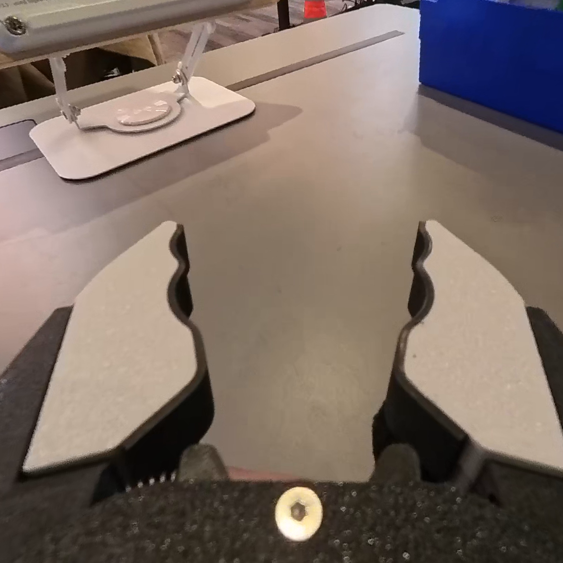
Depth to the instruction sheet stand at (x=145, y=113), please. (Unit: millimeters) 429 millimeters.
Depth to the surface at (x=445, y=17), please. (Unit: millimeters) 369 millimeters.
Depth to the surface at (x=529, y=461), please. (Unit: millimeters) 59 millimeters.
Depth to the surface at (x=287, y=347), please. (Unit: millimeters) 224 millimeters.
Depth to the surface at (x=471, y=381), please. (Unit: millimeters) 70 millimeters.
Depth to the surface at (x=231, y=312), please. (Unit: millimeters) 246 millimeters.
